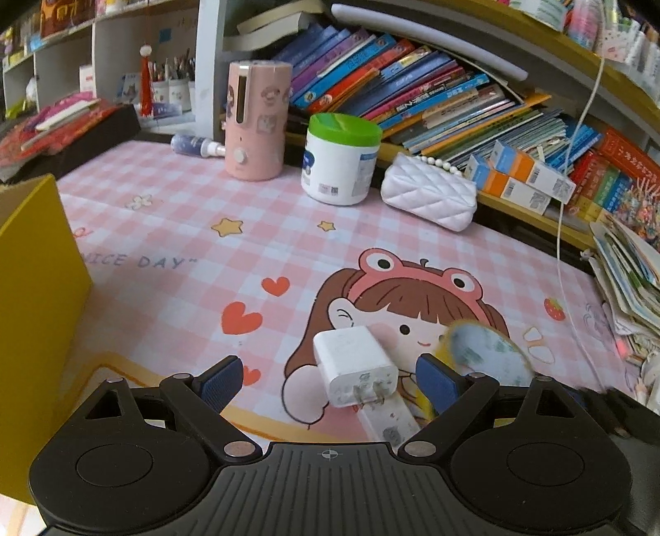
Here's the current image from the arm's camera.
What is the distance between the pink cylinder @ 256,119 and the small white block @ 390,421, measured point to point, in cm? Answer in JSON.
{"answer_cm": 35.5}
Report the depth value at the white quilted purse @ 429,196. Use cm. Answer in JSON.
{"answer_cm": 35.5}
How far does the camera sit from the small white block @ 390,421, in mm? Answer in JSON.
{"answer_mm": 183}
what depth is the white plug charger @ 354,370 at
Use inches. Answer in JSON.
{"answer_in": 6.9}
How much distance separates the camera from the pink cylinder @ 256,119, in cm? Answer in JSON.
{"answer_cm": 33.5}
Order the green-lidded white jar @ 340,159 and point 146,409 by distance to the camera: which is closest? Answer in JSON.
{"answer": "point 146,409"}
